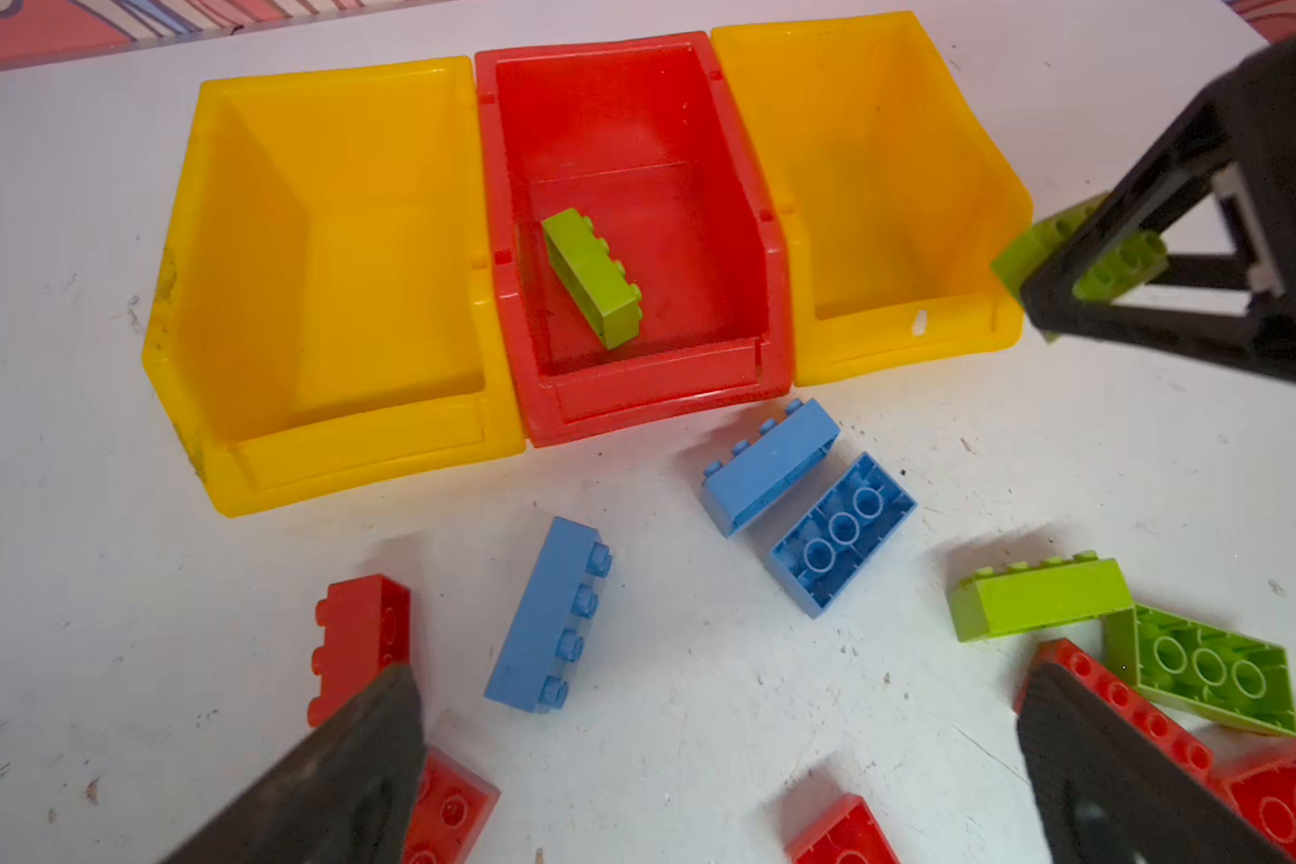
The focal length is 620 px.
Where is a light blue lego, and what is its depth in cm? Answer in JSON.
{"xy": [559, 601], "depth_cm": 23.7}
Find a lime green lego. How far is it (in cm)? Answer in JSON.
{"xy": [1197, 666], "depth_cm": 25.3}
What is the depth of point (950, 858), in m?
0.23
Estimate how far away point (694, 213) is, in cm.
36.6
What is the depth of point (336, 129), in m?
0.31
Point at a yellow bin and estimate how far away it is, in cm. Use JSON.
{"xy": [896, 190], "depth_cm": 38.2}
